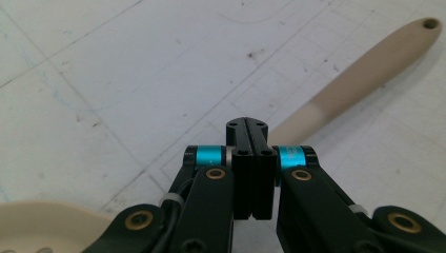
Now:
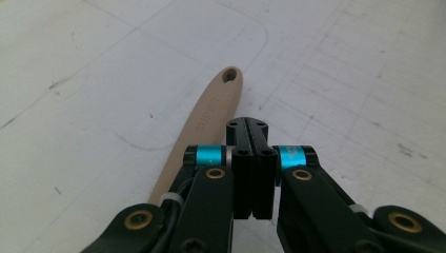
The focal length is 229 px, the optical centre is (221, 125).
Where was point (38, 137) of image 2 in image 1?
[160, 10]
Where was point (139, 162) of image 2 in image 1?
[235, 28]
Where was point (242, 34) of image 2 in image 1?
out of view
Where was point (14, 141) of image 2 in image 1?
[144, 11]
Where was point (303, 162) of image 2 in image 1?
on the gripper
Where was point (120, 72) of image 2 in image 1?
out of view
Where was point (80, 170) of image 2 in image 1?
[193, 29]
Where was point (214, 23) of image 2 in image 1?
out of view
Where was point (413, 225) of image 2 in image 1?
on the gripper
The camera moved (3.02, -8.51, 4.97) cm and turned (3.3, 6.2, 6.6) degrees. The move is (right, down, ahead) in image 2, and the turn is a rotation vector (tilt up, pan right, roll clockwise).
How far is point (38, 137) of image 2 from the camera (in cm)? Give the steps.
Match in image 1: (160, 10)
Lens distortion: small
Corrected for the turn = (160, 10) rotated by (-3.3, -6.2, -6.6) degrees = (122, 31)
Shift in y = 31 - 137 = -106 px
Pixels from centre = 31 - 125 = -94 px
Depth = (focal length * move down - pixels from centre * move ahead) / shift = (229 * (-8.51) - (-94) * 4.97) / (-106) = (-1948.79 - (-467.18)) / (-106) = -1481.61 / (-106) = 14.0 cm
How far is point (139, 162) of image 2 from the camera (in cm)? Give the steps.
Match in image 1: (235, 28)
Lens distortion: small
Corrected for the turn = (235, 28) rotated by (-3.3, -6.2, -6.6) degrees = (200, 43)
Shift in y = 43 - 162 = -119 px
Pixels from centre = 43 - 125 = -82 px
Depth = (focal length * move down - pixels from centre * move ahead) / shift = (229 * (-8.51) - (-82) * 4.97) / (-119) = (-1948.79 - (-407.54)) / (-119) = -1541.25 / (-119) = 13.0 cm
